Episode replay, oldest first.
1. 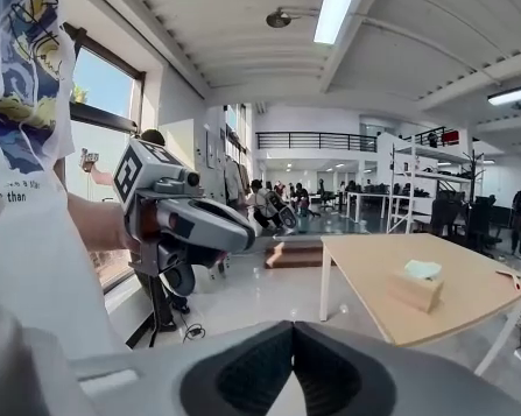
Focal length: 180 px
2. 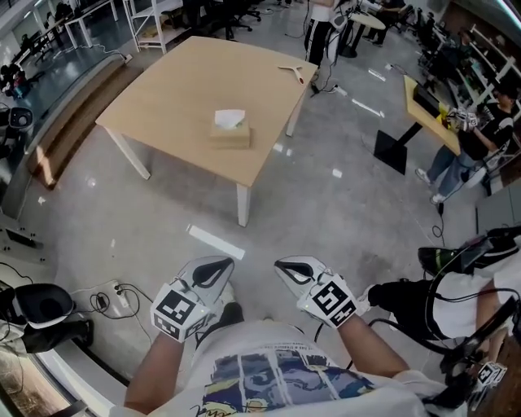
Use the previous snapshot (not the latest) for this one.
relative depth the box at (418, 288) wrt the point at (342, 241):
-2.4 feet.
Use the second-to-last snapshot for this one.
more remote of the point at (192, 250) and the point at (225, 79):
The point at (225, 79).
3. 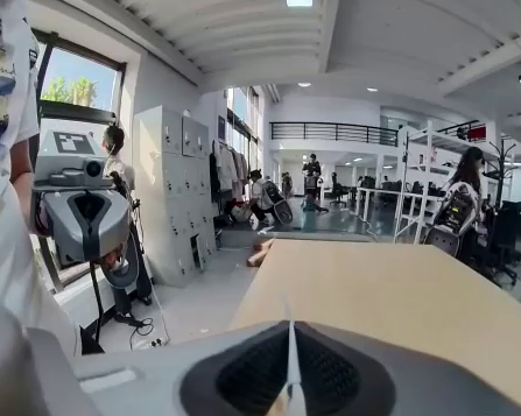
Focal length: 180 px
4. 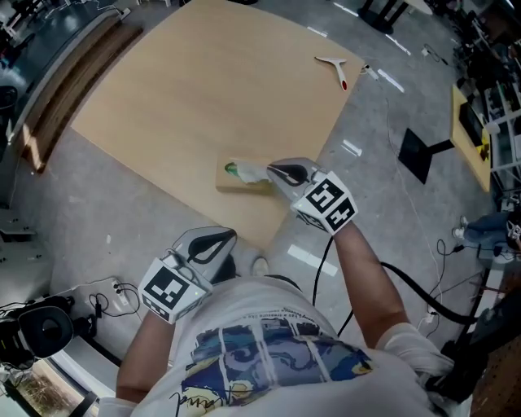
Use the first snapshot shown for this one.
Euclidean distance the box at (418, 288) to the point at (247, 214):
10.9 feet.
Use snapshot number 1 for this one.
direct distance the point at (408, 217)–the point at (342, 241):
6.3 feet.
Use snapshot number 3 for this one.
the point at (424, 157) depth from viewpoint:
5.5 feet.
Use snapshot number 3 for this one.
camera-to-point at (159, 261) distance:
5.6 feet.
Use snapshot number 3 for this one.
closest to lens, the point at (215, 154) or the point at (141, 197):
The point at (141, 197).
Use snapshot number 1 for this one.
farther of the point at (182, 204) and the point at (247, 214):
The point at (247, 214).
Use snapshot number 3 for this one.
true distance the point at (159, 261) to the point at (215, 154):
5.9 feet.
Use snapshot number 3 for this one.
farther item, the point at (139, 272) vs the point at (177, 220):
The point at (177, 220).
